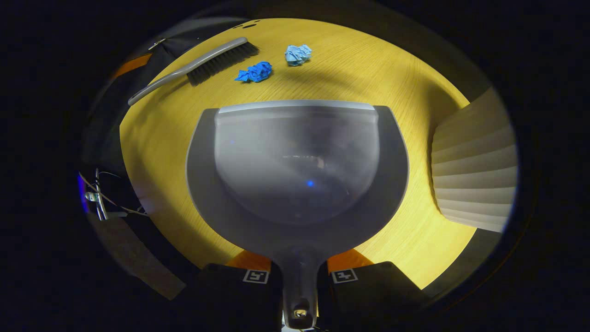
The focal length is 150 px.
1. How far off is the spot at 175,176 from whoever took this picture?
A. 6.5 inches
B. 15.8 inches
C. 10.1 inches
A.
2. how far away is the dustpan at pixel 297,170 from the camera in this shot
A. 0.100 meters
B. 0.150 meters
B.
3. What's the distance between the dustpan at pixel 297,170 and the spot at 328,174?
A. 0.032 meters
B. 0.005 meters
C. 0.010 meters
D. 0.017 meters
A.
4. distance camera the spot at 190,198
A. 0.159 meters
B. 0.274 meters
A.
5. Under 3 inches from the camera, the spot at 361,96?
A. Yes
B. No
B.
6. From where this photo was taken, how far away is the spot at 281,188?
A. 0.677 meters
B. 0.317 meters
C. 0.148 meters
C.
